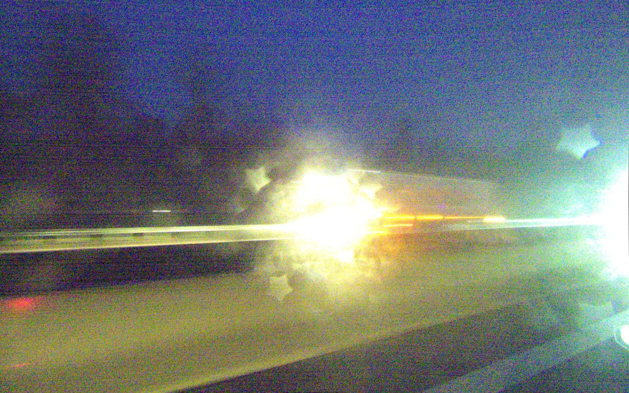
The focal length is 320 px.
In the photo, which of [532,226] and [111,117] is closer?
[532,226]

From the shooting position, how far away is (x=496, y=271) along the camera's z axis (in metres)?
5.06

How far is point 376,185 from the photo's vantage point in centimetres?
2085

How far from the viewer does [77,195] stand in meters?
26.7

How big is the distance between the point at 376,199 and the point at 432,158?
132 feet

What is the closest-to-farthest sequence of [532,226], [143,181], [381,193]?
[532,226] → [381,193] → [143,181]

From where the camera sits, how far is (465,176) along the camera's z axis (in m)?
25.1

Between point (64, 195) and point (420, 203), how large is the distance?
25.5m

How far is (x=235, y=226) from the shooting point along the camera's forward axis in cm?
2142

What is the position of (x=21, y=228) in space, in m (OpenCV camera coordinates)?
(-14.73, 1.44, 16.11)

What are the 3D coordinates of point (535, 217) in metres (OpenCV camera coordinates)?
(5.28, 0.44, 7.81)

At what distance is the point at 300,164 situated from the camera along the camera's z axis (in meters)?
29.3

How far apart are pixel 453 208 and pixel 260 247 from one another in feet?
74.3

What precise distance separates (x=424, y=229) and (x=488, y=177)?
77.5 ft

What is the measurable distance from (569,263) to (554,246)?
0.55 metres

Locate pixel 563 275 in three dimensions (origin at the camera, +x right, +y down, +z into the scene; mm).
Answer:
(4555, 1353, 5943)

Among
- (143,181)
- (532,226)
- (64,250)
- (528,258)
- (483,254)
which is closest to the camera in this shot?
(64,250)

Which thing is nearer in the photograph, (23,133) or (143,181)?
(23,133)

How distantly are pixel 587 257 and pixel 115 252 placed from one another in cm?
850

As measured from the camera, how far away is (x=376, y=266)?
3.81 m

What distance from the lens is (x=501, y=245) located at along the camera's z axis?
5225 millimetres

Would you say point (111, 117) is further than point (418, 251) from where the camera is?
Yes

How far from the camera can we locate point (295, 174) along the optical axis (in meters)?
29.2
